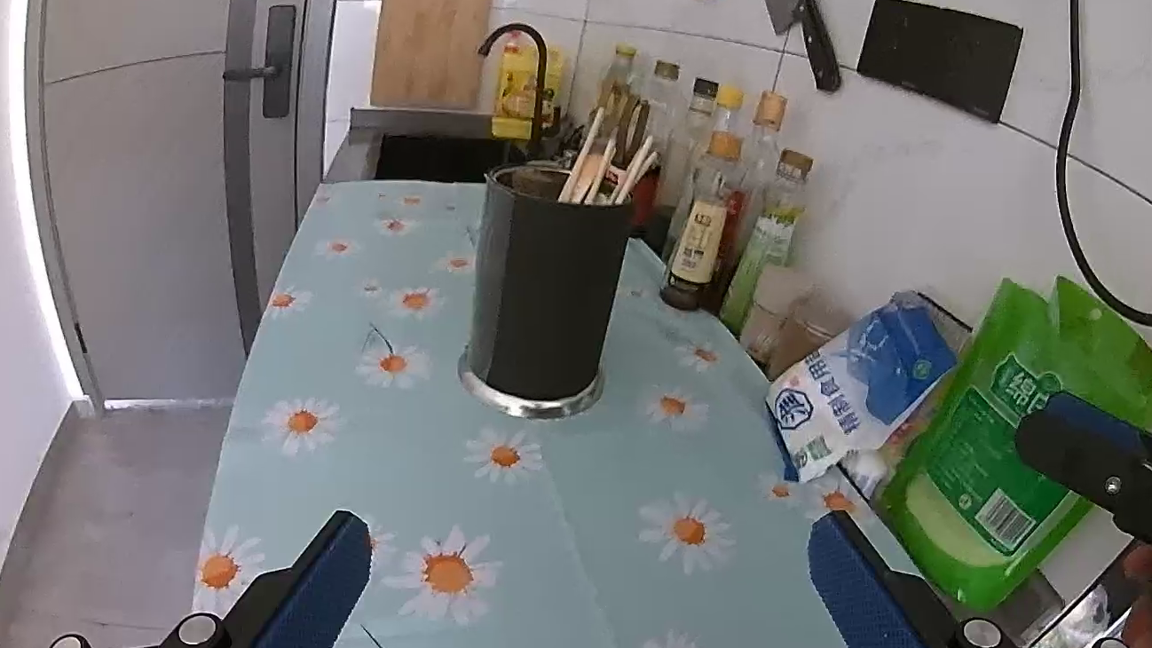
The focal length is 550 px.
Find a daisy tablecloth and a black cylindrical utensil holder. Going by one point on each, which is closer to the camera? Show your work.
Daisy tablecloth: pixel (556, 572), depth ≈ 30.1 cm
Black cylindrical utensil holder: pixel (543, 296), depth ≈ 36.6 cm
Comparison: 30.1 < 36.6
Closer: daisy tablecloth
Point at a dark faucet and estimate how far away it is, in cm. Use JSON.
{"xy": [540, 82], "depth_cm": 107.8}
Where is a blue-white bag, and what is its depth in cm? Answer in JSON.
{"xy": [858, 385], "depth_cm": 41.6}
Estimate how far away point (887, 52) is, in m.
0.403
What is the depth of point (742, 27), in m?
0.613
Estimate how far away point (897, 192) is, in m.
0.430
